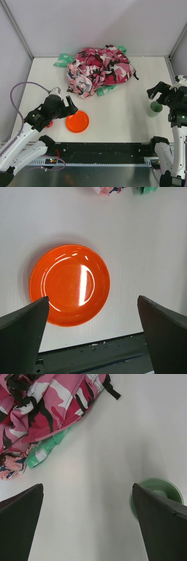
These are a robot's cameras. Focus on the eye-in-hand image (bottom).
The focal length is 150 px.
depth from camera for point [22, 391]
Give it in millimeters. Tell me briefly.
400 millimeters or so.

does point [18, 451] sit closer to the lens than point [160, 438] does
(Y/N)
N

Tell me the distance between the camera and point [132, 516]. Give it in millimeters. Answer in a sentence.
The camera is 342 millimeters from point [132, 516].

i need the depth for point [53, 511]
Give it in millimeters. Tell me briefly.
Depth: 432 millimeters.

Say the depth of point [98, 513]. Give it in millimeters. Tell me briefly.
Estimated at 374 millimeters.

